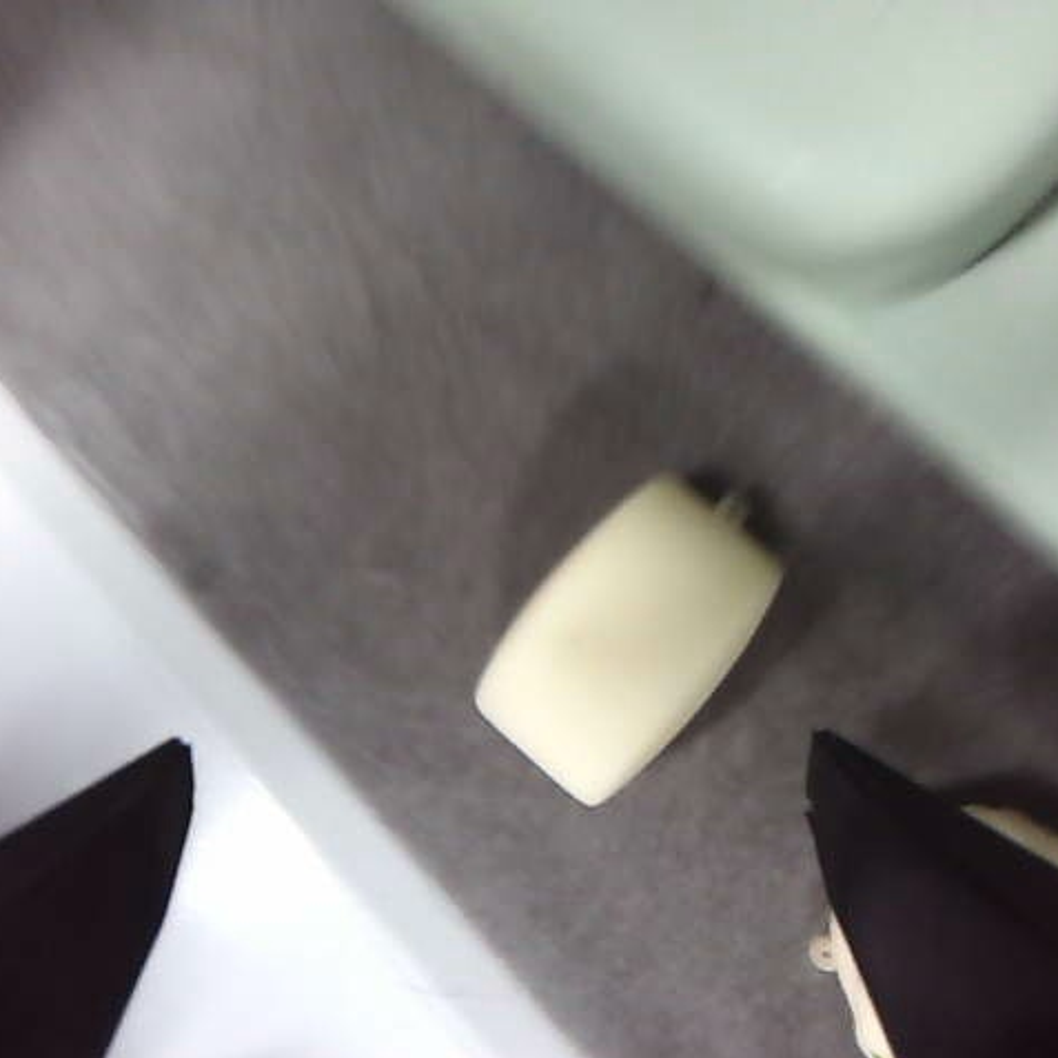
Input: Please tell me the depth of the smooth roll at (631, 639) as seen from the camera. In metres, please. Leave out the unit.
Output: 0.176
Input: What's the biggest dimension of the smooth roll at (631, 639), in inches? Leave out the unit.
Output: 2.7
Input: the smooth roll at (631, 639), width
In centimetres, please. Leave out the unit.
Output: 3.6
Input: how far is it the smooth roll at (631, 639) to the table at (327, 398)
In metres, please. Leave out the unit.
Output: 0.105
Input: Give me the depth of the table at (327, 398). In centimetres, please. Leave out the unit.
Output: 24.1
